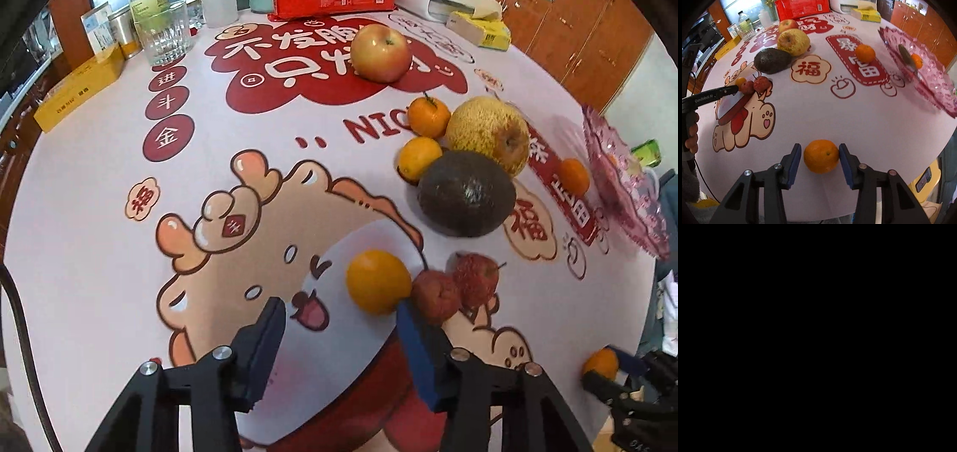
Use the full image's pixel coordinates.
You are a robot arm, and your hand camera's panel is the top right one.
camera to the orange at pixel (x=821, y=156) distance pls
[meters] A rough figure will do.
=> It's 0.09 meters away.
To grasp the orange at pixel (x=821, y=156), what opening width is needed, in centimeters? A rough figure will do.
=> I'd say 4 centimeters.
